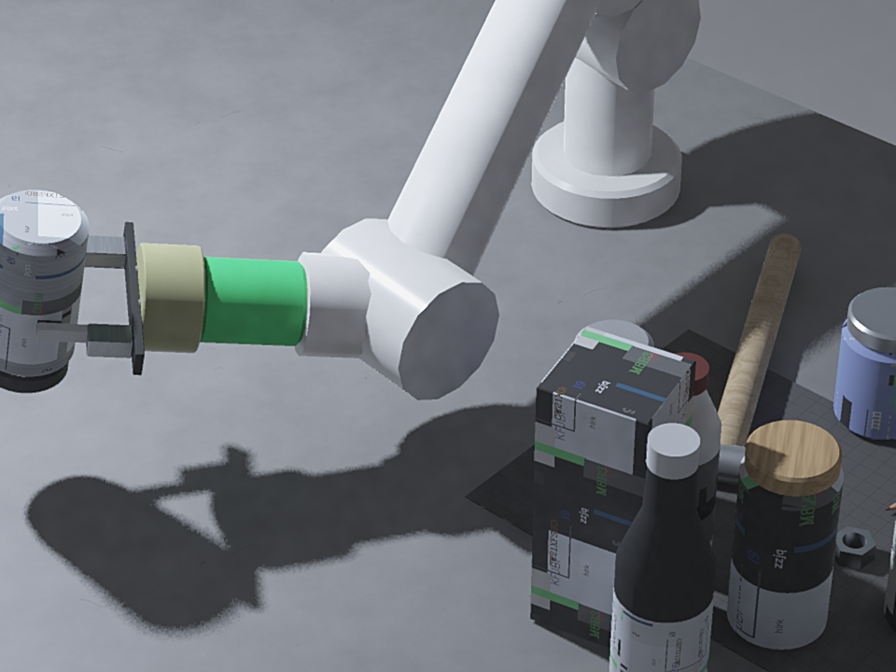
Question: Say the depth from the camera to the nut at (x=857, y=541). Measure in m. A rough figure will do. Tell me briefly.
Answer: I'd say 1.8 meters.

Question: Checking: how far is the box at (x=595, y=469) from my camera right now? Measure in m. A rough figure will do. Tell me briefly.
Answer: 1.6 meters.

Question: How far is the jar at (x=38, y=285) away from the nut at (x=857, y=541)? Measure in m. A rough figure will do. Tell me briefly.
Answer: 0.6 meters or so.

